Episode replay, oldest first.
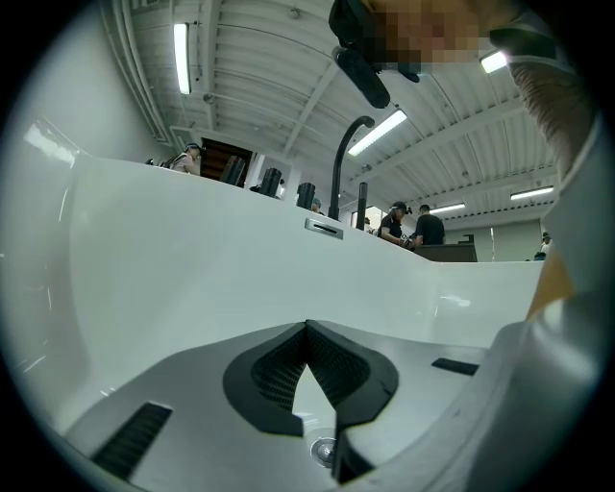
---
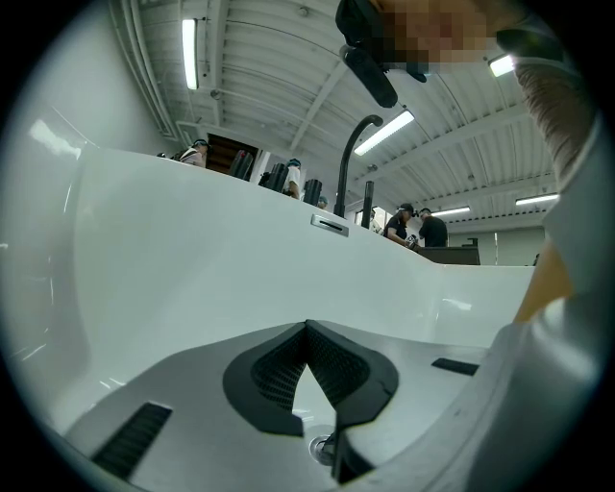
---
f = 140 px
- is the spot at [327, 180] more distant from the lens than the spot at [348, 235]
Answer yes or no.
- yes
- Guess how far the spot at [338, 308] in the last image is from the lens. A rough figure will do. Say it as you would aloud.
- three hundred thirty-six millimetres
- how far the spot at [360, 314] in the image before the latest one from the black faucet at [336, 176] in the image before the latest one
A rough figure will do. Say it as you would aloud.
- four hundred twenty millimetres
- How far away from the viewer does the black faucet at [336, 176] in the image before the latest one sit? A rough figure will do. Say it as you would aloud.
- four hundred twenty-eight millimetres
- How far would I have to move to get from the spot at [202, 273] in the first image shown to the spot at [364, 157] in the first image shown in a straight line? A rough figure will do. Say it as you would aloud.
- three thousand four hundred thirty millimetres
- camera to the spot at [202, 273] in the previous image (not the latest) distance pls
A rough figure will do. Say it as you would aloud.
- two hundred twenty-seven millimetres
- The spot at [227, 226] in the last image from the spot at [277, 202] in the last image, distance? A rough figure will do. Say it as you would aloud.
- one hundred thirteen millimetres
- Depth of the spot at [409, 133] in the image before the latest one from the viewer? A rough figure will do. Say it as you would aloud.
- one thousand seven hundred seventy-six millimetres
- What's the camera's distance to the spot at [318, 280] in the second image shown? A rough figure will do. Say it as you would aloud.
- three hundred twenty-one millimetres
